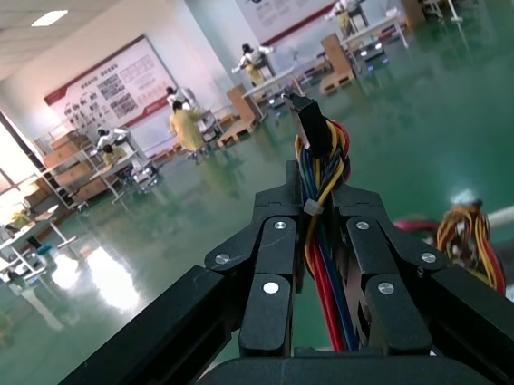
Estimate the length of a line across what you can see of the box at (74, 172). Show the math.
Real size ≈ 71.5 cm
Edge pixels: (57, 181), (91, 165)
Apparent size = sqrt((91 - 57)^2 + (181 - 165)^2) = 38 px
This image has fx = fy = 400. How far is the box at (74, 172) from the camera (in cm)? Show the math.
Distance = focal length * real size / apparent size = 400 * 71.5 / 38 = 752.6 cm
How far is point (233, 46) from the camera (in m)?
7.661
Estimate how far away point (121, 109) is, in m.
8.153
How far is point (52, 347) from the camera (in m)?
3.478
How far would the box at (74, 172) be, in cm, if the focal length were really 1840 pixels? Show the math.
Distance = focal length * real size / apparent size = 1840 * 71.5 / 38 = 3462.1 cm
